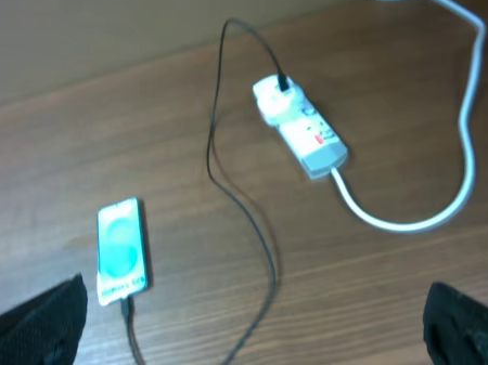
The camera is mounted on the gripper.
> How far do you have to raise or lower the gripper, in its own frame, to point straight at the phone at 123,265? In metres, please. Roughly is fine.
down: 0.25
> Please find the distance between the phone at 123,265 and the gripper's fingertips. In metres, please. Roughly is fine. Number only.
0.45
